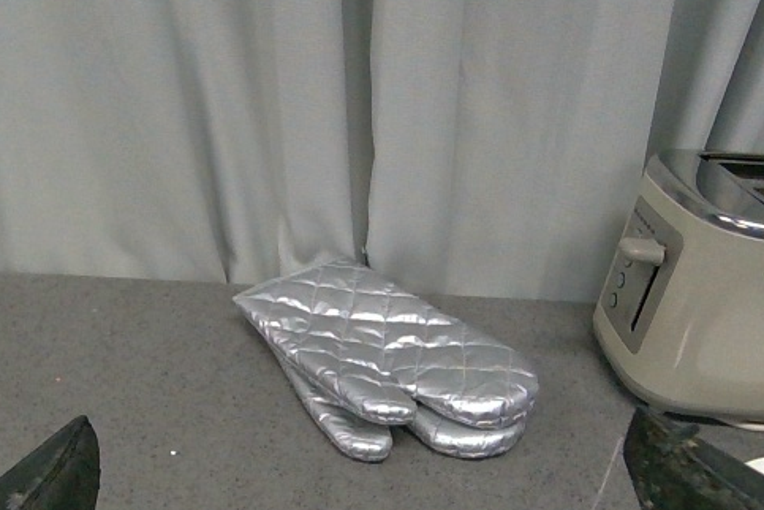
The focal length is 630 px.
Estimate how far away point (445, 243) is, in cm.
66.3
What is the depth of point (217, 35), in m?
0.57
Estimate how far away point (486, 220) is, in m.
0.65
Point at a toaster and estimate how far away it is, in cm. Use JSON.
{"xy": [698, 309], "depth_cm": 47.9}
